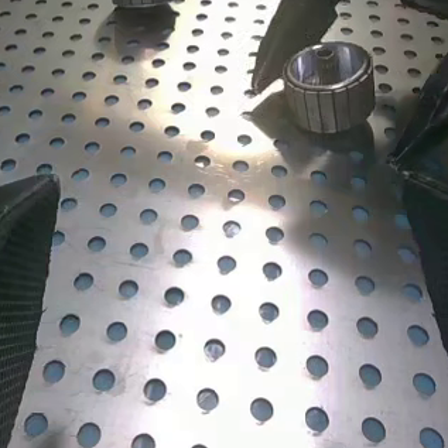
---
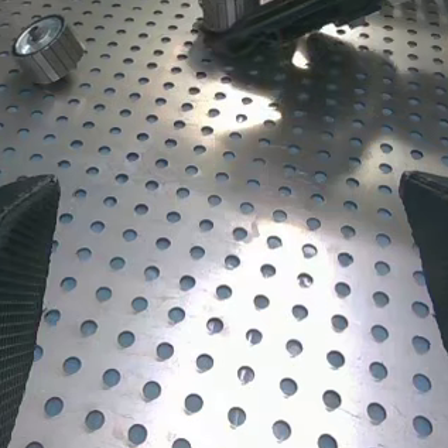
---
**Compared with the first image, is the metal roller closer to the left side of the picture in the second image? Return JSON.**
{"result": "yes"}

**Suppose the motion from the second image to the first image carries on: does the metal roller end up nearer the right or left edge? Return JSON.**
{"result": "right"}

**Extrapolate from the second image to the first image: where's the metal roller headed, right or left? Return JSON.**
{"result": "right"}

